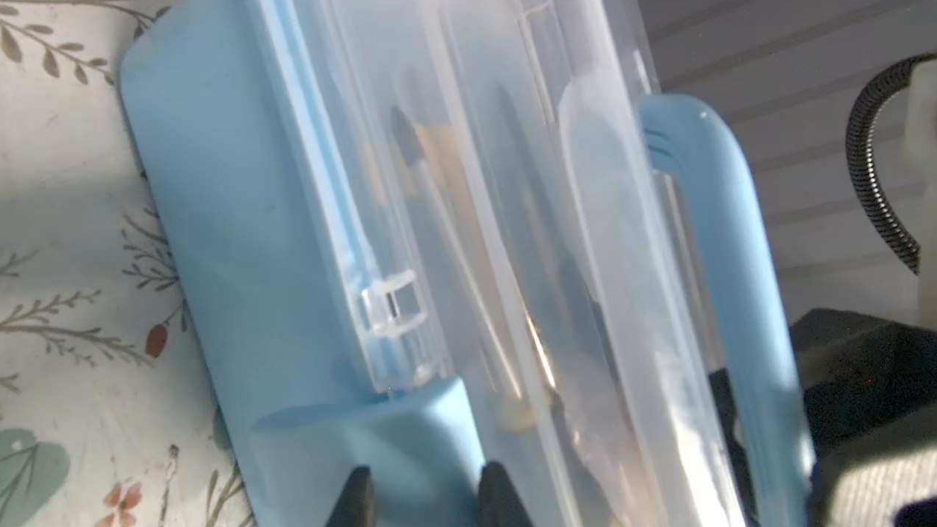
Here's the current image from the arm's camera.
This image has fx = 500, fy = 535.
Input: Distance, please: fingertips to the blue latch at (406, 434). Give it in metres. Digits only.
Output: 0.012
